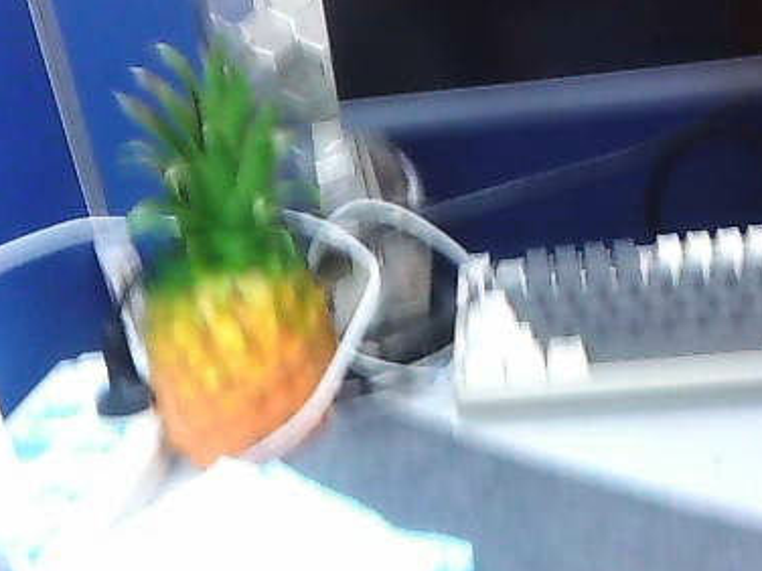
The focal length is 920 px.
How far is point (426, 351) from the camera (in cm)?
58.0
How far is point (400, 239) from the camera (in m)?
0.57
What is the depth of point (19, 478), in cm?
47.2
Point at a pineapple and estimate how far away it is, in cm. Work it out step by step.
Pixel: (240, 339)
Opposite edges: (192, 66), (257, 441)
Apparent size = sqrt((257 - 192)^2 + (441 - 66)^2) = 381 px
Real size: about 19.1 cm
Depth = focal length * real size / apparent size = 920 * 19.1 / 381 = 46.1 cm
